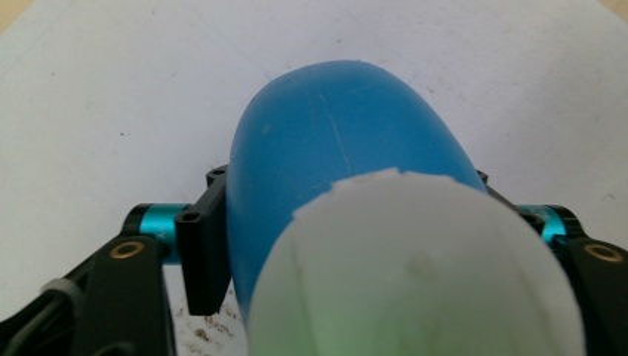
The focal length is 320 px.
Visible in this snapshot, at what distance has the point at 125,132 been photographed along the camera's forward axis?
0.23 m

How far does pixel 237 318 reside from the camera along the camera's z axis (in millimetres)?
217

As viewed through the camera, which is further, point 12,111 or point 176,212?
point 12,111

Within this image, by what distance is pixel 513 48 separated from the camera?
0.737 ft

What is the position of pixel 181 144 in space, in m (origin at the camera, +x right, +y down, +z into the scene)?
(-0.095, -0.024, 0.229)

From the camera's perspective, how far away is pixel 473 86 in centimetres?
22.3

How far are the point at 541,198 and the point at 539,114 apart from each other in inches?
2.25

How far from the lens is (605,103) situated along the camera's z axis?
0.717ft

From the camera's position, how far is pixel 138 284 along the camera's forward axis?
0.07 metres

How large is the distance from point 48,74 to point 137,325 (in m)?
0.26

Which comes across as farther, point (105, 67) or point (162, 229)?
point (105, 67)

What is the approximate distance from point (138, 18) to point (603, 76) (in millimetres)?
334

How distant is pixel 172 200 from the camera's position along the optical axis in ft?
0.74

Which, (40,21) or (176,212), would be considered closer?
(176,212)

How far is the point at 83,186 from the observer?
0.23 meters

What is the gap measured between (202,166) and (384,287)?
0.19 metres

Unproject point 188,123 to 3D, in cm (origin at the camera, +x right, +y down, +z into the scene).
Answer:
(-9.0, -3.9, 23.0)
